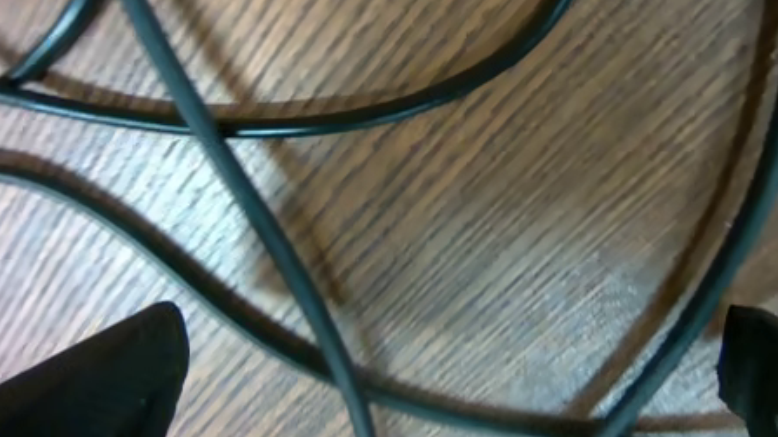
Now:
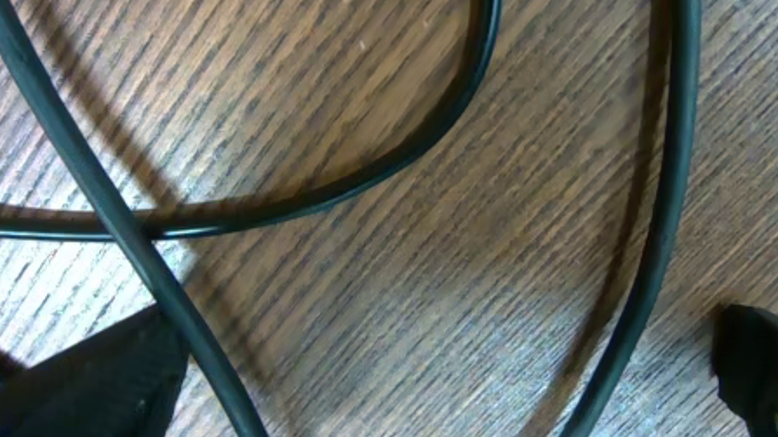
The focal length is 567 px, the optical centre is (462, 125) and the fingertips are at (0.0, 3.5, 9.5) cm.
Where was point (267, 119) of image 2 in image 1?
[409, 4]
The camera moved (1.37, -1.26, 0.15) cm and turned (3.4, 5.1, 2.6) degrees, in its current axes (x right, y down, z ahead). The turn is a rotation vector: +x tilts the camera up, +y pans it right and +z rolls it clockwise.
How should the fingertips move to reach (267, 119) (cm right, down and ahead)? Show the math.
Same point in image 1: (409, 4)
Lens distortion: small
With the camera's turn undone = (409, 4) rotated by (-3.4, -5.1, -2.6) degrees = (354, 41)
Shift in x = 354 − 267 = 87 px
Pixels from centre = 354 − 462 = -108 px
Depth = (focal length × move right − pixels from centre × move ahead) / shift = (567 × 1.37 − (-108) × 0.15) / 87 = (776.79 − (-16.2)) / 87 = 792.99 / 87 = 9.1 cm
Right of the camera = (x − centre x) × depth / focal length = (267 − 462) × 9.1 / 567 = -3.1 cm
Down from the camera = (y − centre y) × depth / focal length = (119 − 125) × 9.1 / 567 = -0.1 cm
From the fingertips = (right, down, depth) − fingertips = (-3.1, -0.1, 9.1) − (0.0, 3.5, 9.5) = (-3.1, -3.6, -0.4) cm
Would the fingertips close on that exact spot? no
